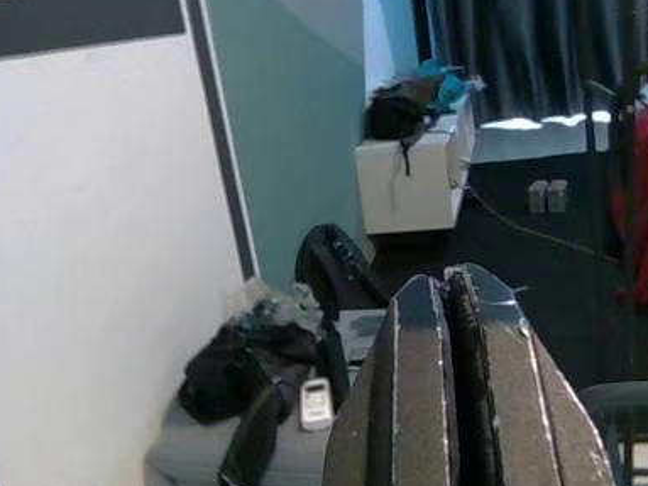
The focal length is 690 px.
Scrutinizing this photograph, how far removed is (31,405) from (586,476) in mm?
913

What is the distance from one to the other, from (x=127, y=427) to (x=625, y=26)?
0.980 m

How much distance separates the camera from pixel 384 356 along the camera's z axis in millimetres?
83

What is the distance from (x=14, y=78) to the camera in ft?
2.799

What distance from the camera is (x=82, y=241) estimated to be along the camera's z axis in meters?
0.963

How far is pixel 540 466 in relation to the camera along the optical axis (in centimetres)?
6.7

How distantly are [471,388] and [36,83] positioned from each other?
0.923 metres

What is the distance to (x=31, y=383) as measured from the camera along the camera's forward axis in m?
0.875

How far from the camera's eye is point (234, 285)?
1.380 metres

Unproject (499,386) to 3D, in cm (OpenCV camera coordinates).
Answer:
(2.0, 1.6, 7.4)

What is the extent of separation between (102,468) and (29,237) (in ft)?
1.157

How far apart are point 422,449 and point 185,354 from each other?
1.164m

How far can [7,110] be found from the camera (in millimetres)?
842

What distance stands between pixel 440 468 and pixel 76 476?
0.990m

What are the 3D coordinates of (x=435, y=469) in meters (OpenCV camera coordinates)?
(0.011, 0.023, 0.068)

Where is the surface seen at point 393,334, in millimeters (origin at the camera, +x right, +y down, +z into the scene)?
(9, 11, 84)

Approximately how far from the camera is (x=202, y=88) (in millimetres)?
1279

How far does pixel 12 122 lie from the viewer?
33.48 inches
